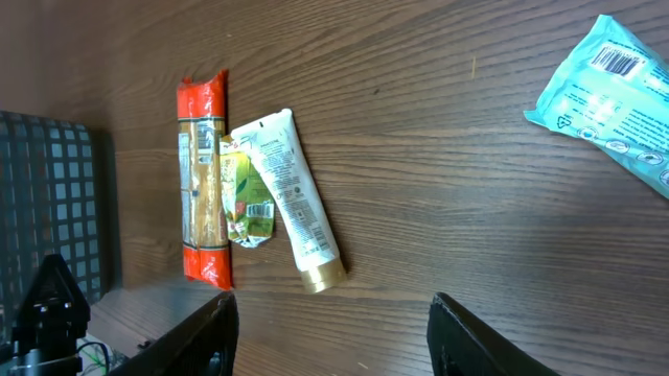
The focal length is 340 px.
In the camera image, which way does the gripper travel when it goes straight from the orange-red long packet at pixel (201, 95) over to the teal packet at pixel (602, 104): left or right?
Right.
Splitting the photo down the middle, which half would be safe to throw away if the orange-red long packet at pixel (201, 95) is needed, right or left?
Right.
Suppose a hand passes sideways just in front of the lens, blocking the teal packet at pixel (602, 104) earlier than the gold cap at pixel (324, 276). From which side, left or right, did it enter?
Right.
